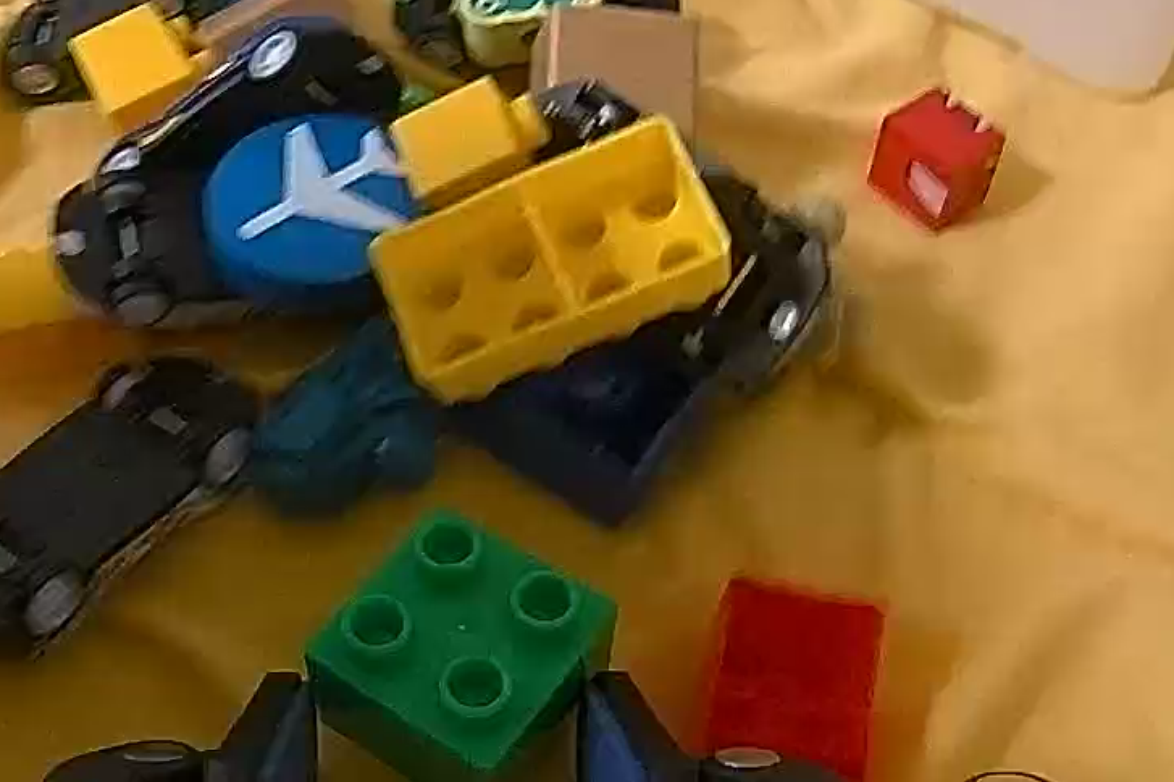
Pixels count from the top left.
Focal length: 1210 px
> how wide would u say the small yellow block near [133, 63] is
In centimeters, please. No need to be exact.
Approximately 2 centimeters.
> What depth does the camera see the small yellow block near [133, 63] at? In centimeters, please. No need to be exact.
Approximately 23 centimeters.
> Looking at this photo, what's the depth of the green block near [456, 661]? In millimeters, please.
Approximately 147 millimeters.
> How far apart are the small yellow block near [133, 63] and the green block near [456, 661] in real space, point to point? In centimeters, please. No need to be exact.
Approximately 15 centimeters.
